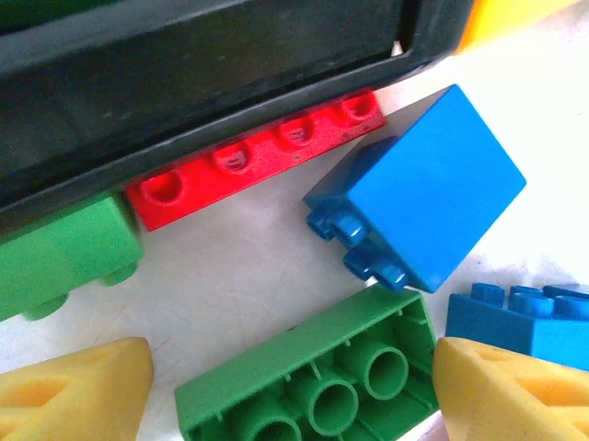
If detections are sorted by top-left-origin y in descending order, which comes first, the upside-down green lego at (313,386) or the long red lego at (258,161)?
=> the upside-down green lego
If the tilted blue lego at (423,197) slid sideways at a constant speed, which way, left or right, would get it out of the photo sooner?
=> right
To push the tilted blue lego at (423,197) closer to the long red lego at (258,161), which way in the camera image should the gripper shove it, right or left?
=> left
